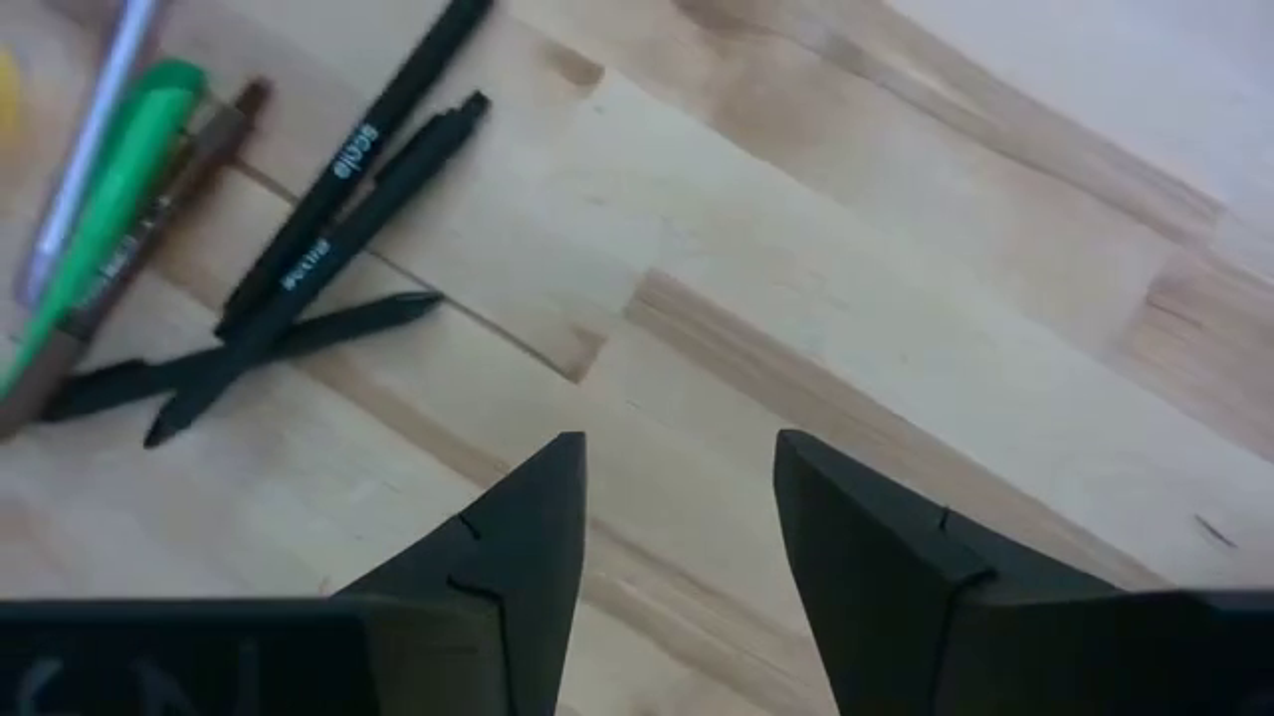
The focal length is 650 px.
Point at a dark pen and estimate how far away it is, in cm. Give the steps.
Location: (448, 132)
Endpoints: (150, 446), (483, 95)
Size in the image = sqrt((483 - 150)^2 + (446 - 95)^2) = 484 px
Actual size ≈ 15.6 cm
Distance = focal length * actual size / size in the image = 650 * 15.6 / 484 = 21.0 cm
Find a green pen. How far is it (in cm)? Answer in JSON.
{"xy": [152, 116], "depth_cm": 20.2}
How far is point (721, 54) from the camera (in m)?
0.198
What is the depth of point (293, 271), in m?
0.195
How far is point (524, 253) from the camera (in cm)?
20.3
